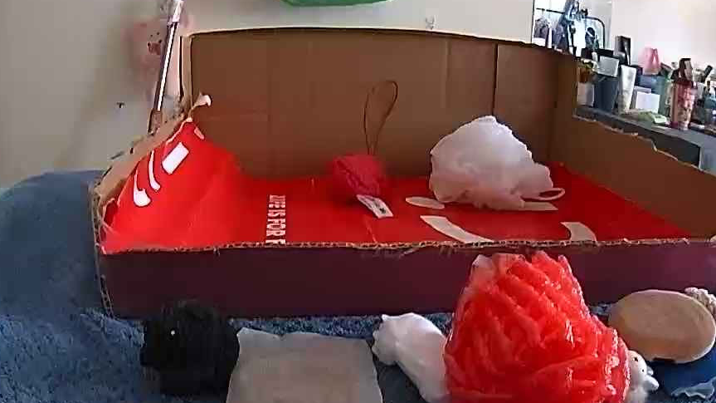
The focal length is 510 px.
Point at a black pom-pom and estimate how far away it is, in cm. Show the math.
Pixel: (190, 345)
Edge pixels: (189, 300), (189, 395)
Span in the image = 395 - 300 = 95 px
Actual span: about 3.4 cm
Distance from the camera = focal length * actual span / span in the image = 510 * 3.4 / 95 = 18.3 cm
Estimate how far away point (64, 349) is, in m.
0.195
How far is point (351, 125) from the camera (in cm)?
45.5
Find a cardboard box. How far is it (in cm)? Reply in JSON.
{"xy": [296, 97], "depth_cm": 43.8}
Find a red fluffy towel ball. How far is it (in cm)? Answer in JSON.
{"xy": [531, 364], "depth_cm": 14.2}
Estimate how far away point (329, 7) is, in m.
1.288
